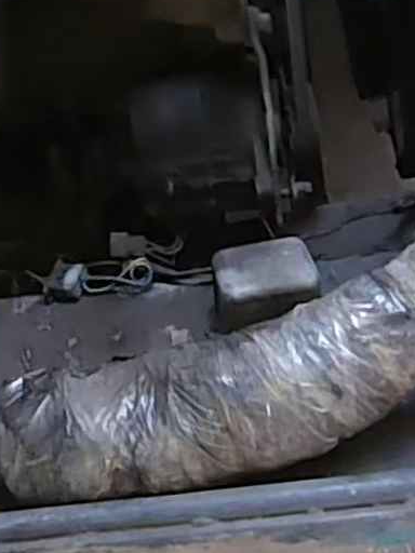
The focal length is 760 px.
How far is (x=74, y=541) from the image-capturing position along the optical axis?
1.326 ft

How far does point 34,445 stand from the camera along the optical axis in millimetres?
415

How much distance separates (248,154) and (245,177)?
0.017 m

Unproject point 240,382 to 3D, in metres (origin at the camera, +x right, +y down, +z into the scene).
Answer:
(0.018, 0.057, 0.402)

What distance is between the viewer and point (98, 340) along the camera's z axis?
0.573 metres

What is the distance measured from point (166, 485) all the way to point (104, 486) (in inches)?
1.37

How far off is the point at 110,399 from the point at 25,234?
22.00 inches

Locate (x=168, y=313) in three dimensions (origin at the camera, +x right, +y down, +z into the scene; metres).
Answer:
(-0.029, 0.029, 0.579)

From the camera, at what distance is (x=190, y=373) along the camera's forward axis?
0.415 metres

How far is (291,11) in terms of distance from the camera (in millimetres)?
641

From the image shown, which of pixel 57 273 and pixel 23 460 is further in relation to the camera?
pixel 57 273

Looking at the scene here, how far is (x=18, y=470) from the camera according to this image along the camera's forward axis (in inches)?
16.57

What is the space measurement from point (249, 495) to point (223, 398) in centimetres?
5.7

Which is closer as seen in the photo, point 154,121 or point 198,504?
point 198,504

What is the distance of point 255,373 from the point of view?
403 mm

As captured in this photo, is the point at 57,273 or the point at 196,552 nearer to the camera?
the point at 196,552

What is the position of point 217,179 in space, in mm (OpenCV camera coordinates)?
(9, -75, 647)

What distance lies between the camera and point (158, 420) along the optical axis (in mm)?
408

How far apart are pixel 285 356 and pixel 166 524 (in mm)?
113

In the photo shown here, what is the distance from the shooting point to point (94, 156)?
924mm
